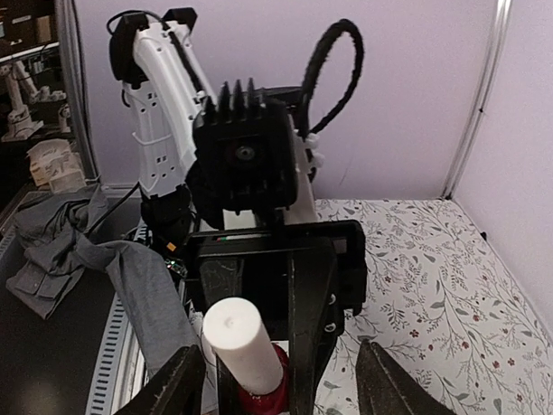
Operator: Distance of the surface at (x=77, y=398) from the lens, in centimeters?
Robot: 32.3
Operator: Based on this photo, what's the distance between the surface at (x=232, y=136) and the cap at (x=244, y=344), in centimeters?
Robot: 6.9
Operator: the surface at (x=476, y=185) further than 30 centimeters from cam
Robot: yes
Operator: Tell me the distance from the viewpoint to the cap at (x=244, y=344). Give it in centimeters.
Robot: 6.7
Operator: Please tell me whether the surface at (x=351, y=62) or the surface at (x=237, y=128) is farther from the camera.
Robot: surface at (x=351, y=62)
